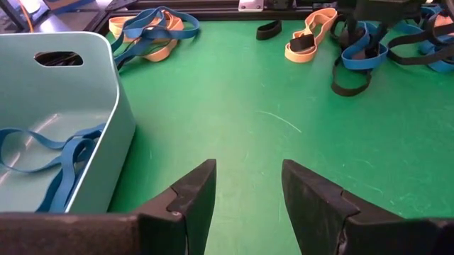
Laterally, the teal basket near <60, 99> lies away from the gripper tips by 0.242 m left.
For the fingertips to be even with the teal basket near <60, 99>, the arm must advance 0.210 m.
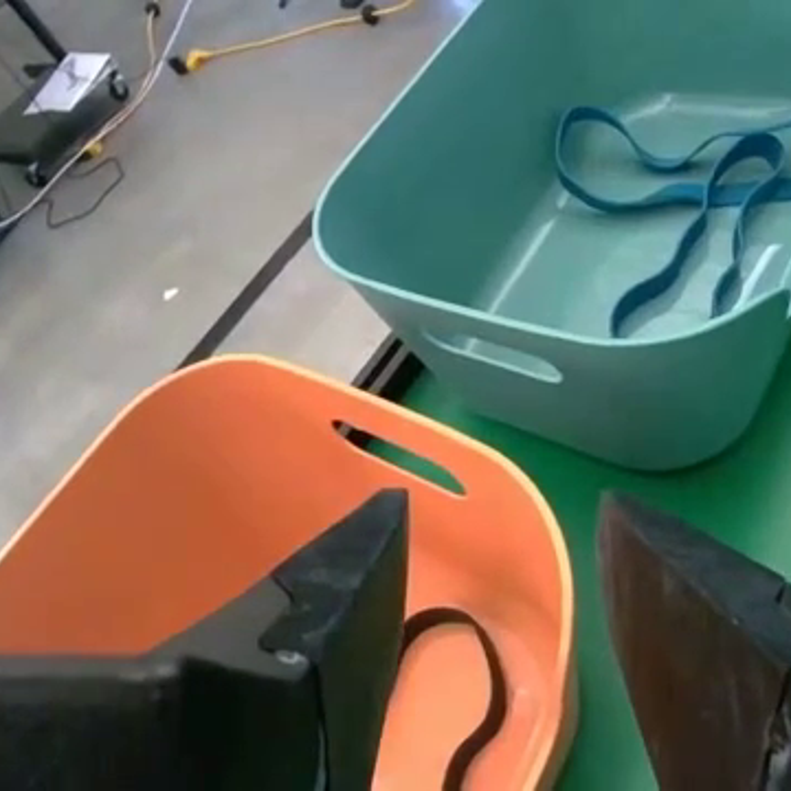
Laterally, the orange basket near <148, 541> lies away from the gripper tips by 0.127 m left.
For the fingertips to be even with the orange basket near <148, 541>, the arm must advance 0.150 m.
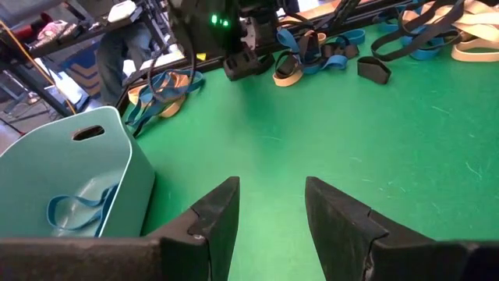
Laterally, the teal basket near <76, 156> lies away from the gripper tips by 0.289 m left.
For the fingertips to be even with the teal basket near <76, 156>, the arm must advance 0.268 m.
